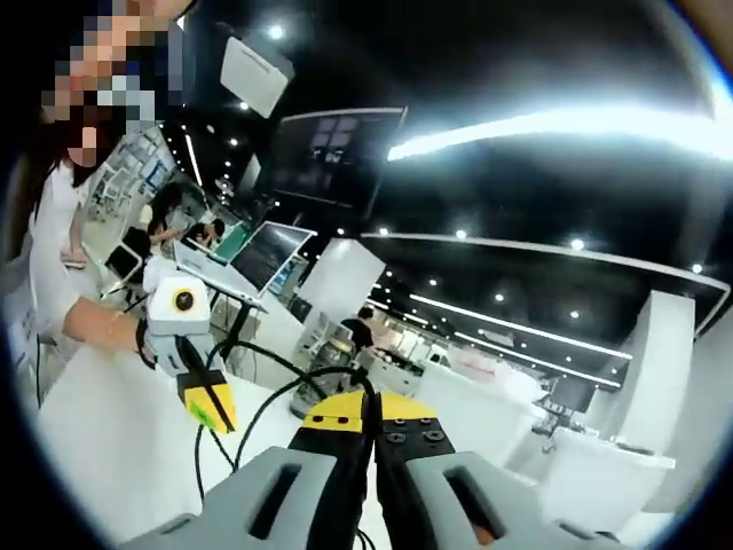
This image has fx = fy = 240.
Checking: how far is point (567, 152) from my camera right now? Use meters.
approximately 1.428 m
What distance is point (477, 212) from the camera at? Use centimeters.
approximately 288.7 cm
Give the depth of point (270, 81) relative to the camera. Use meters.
approximately 1.705 m
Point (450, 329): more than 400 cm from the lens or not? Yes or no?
yes
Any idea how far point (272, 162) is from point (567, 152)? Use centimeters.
approximately 224.8 cm
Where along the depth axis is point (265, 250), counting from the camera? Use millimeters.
approximately 720 mm
